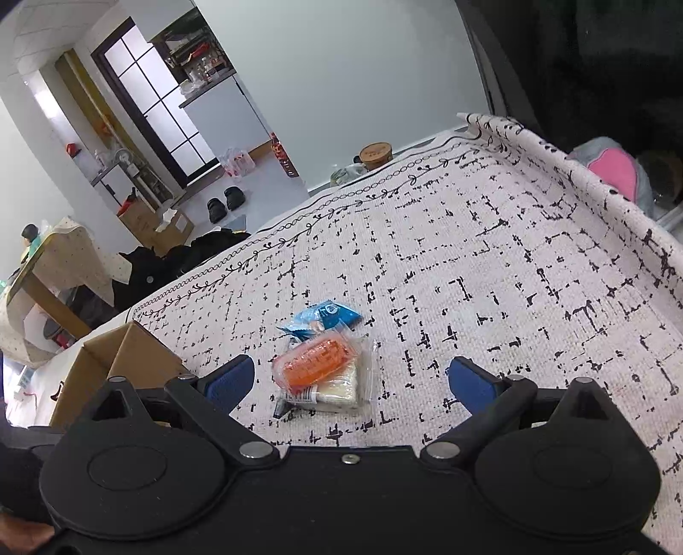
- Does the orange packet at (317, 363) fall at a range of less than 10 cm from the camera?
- No.
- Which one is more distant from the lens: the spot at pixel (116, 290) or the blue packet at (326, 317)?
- It's the spot at pixel (116, 290).
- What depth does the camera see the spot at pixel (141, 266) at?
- Roughly 131.5 cm.
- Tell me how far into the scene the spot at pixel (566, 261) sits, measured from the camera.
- Approximately 20.1 cm.
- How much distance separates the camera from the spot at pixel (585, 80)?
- Approximately 18.1 cm.
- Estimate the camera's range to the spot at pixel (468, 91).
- Estimated at 115.2 cm.
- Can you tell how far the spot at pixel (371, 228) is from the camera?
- Depth: 33.5 cm.
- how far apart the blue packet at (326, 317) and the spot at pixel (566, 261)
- Best guess: 19.6 cm.
